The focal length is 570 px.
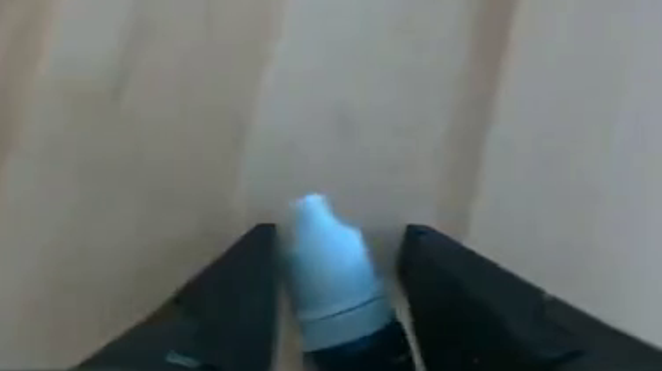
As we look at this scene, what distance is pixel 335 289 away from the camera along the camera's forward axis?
3.42 inches

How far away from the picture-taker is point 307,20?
0.106 m

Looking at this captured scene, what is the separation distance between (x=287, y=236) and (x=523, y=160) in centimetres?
4.7

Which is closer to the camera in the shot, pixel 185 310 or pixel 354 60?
pixel 185 310

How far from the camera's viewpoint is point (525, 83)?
0.110 m

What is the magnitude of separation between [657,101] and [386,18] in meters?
0.055

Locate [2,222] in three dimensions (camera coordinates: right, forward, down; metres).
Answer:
(-0.058, 0.097, 0.006)

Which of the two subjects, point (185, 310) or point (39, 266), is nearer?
point (185, 310)

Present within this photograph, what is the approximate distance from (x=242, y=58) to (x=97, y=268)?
45mm

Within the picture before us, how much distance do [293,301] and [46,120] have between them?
0.054m

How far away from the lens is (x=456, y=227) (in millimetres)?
107

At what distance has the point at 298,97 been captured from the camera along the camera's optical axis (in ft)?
0.344

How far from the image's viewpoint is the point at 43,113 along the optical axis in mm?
99

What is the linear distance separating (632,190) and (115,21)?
101mm

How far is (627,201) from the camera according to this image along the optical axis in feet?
0.364

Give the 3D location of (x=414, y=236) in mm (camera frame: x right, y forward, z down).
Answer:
(15, 103, 9)

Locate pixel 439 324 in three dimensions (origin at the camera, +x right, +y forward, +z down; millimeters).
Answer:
(17, 92, 22)

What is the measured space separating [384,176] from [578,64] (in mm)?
44

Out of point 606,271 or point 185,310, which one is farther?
point 606,271

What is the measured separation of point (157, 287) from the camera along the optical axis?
0.100 m

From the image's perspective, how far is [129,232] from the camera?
100 mm
